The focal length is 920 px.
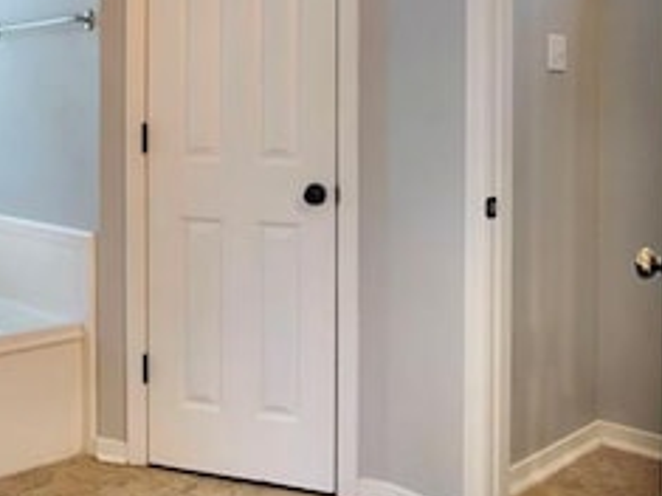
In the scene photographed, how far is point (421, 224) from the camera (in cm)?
256

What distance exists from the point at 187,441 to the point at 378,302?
0.76 metres

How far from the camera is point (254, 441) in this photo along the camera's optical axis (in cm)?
285

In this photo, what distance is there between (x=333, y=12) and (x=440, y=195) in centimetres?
59

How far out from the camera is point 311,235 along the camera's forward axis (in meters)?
2.72

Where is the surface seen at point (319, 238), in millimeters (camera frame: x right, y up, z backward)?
(-42, 35, -2708)

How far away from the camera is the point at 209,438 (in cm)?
289

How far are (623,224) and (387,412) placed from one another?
1.11 m

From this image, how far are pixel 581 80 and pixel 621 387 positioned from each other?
3.40 ft

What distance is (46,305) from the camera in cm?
312

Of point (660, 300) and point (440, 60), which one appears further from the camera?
point (660, 300)

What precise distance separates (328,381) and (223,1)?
1156 mm

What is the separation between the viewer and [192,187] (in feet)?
9.18

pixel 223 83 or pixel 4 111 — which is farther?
pixel 4 111

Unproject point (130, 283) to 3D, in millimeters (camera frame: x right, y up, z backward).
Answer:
(-634, -109, -2883)

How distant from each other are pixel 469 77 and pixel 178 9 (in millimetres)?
915

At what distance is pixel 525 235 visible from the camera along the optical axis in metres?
2.94

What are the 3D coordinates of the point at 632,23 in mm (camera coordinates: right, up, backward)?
(970, 742, -3116)

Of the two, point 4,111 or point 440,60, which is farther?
point 4,111

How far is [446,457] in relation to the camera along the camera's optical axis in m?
2.61

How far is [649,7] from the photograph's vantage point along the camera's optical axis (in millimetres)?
3078
